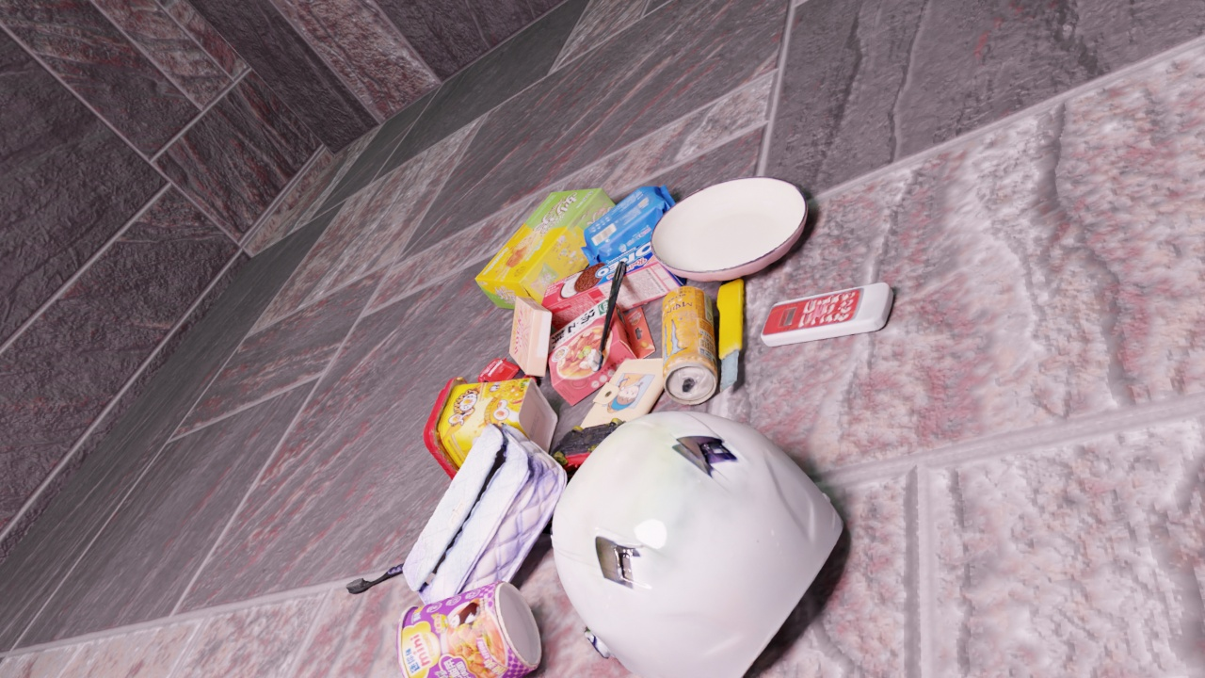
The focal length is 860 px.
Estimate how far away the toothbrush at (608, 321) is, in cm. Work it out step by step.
Edges: (622, 261), (597, 366)
True size across the line of sight ≈ 13.2 cm
Size in the image = √((622 - 597)² + (366 - 261)²) = 108 px
Distance = focal length × true size / size in the image = 860 × 13.2 / 108 = 105.1 cm
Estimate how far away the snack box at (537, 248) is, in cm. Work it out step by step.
Edges: (602, 189), (499, 307)
True size across the line of sight ≈ 24.6 cm
Size in the image = √((602 - 499)² + (307 - 189)²) = 157 px
Distance = focal length × true size / size in the image = 860 × 24.6 / 157 = 134.8 cm
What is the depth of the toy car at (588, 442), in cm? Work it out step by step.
Edges: (566, 471), (619, 419)
True size across the line of sight ≈ 7.9 cm
Size in the image = √((619 - 566)² + (471 - 419)²) = 74 px
Distance = focal length × true size / size in the image = 860 × 7.9 / 74 = 91.8 cm
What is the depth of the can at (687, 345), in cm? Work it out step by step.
Edges: (684, 286), (693, 404)
True size across the line of sight ≈ 13.1 cm
Size in the image = √((693 - 684)² + (404 - 286)²) = 118 px
Distance = focal length × true size / size in the image = 860 × 13.1 / 118 = 95.5 cm
